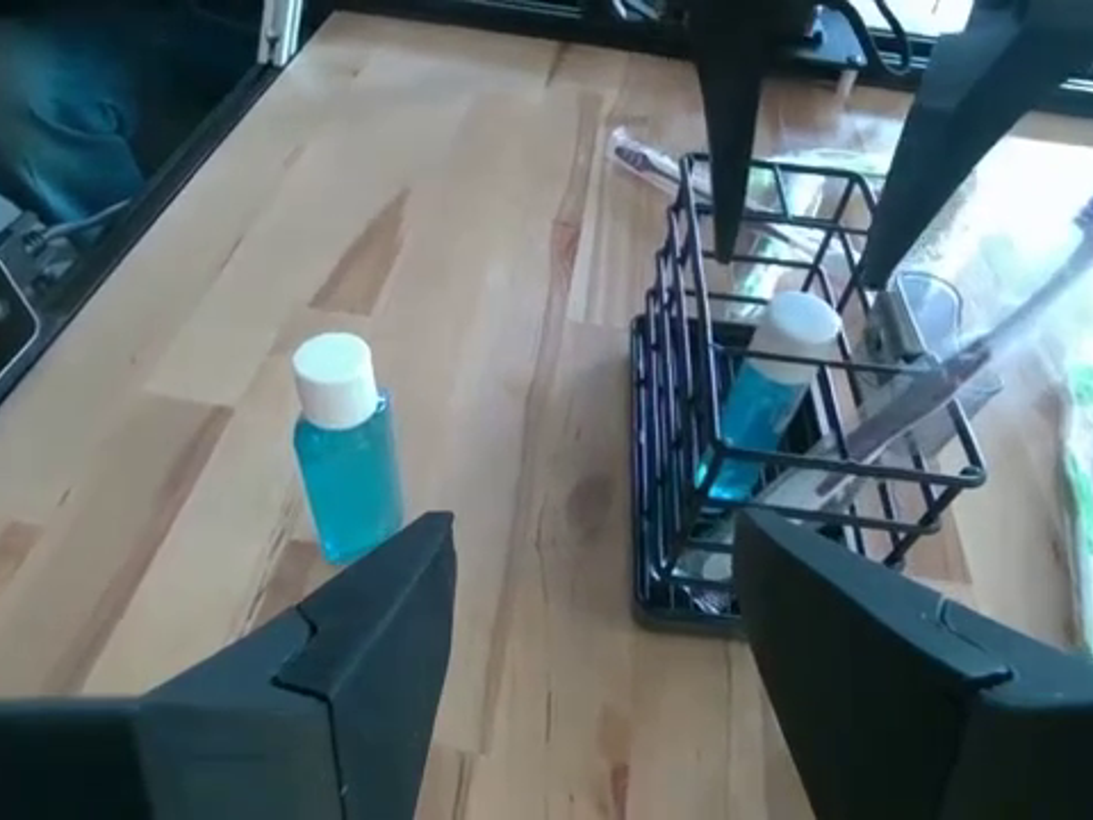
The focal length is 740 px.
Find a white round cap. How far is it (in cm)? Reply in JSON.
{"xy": [331, 356], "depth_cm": 21.4}
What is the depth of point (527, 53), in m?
0.565
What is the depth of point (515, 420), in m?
0.322
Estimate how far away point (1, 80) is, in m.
0.826
